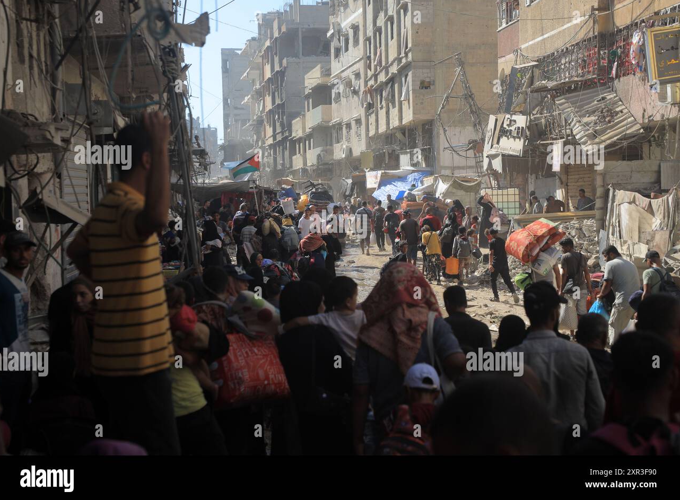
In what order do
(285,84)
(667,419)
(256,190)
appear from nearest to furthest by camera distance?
(667,419), (256,190), (285,84)

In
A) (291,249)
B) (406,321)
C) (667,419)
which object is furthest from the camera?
(291,249)

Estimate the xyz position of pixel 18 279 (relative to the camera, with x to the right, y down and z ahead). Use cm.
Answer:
(-211, 19, 433)

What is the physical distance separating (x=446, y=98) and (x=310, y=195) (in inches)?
339

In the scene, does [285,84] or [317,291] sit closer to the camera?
[317,291]

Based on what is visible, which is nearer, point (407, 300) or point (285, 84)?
point (407, 300)

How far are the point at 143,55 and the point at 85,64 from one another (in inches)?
313

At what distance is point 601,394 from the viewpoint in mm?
3502

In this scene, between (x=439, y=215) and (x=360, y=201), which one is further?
(x=360, y=201)

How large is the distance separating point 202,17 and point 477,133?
2747cm

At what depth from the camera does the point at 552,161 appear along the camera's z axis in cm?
2134

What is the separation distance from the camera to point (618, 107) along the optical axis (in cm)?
1845

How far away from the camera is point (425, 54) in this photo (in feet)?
122

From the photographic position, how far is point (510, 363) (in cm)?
359

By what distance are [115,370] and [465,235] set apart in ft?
43.1

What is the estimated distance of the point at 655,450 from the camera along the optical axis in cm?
204

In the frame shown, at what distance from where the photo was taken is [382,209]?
23.2 metres

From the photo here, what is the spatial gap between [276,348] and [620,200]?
39.8 ft

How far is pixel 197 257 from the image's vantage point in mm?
5868

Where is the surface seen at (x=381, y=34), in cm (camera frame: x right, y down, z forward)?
(276, -1432, 4383)

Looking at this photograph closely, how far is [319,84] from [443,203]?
36.8 m

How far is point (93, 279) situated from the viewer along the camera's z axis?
2.66 metres

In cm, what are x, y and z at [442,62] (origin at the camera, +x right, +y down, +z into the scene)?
(570, -1048, 3691)
